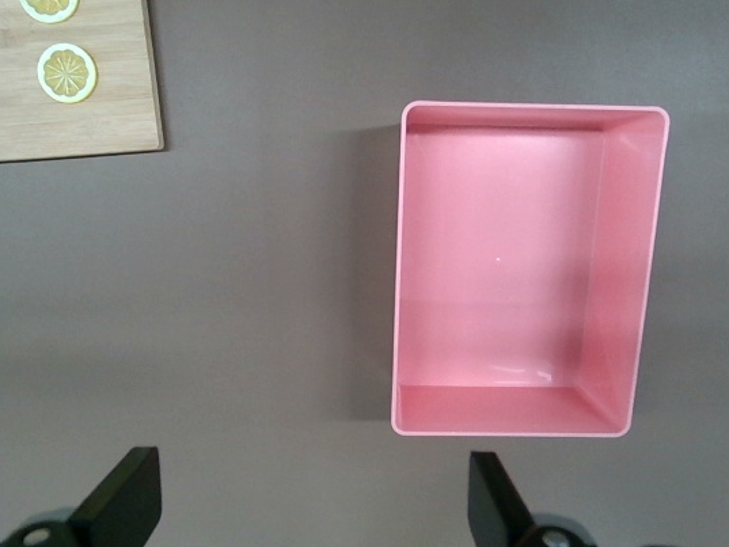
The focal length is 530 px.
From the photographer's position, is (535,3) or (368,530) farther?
(368,530)

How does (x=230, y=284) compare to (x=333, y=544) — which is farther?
(x=333, y=544)

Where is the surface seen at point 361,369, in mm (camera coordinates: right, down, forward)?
(-4, 113, 618)

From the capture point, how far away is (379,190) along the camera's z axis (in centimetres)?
57.7

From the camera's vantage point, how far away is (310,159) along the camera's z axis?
0.569 metres

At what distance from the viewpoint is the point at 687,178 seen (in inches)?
22.89

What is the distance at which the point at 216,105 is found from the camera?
1.819ft

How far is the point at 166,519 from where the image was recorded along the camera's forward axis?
65.0 centimetres

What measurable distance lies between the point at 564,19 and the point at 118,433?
2.252 ft

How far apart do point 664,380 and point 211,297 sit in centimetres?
54.2

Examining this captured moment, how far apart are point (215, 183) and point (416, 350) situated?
295mm

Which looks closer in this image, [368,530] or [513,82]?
[513,82]

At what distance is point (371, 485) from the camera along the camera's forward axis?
648 mm

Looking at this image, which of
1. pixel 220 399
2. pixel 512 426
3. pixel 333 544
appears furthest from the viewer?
pixel 333 544

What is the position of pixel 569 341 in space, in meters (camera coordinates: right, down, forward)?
(0.238, 0.079, 0.615)

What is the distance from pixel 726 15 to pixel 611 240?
261mm

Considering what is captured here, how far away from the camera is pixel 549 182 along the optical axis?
57.8 centimetres

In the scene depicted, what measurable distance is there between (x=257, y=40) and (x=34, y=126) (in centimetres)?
25.2

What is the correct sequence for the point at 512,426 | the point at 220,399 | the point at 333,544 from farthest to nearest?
the point at 333,544 → the point at 220,399 → the point at 512,426

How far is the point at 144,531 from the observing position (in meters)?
0.138

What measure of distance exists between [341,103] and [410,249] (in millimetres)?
174

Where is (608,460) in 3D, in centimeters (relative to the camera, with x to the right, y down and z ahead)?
(29.9, 22.9, 64.7)

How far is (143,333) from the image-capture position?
0.602 m
